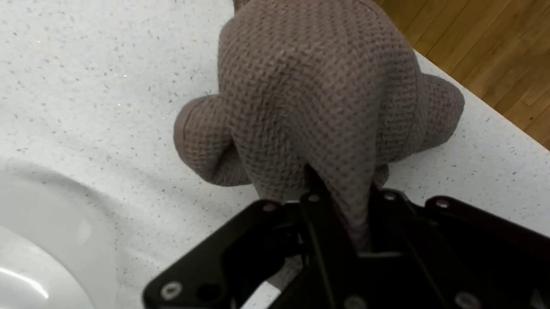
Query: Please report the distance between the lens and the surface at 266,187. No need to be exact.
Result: Roughly 6 in from the viewpoint.
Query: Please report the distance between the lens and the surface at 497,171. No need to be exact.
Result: Roughly 11 in from the viewpoint.
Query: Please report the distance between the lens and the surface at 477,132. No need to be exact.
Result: Roughly 11 in from the viewpoint.
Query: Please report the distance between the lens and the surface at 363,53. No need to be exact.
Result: Roughly 5 in from the viewpoint.
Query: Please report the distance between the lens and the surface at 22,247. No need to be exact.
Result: Roughly 12 in from the viewpoint.
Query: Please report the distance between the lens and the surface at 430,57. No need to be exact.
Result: Roughly 43 in from the viewpoint.
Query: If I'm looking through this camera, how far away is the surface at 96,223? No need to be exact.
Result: Somewhere near 12 in.
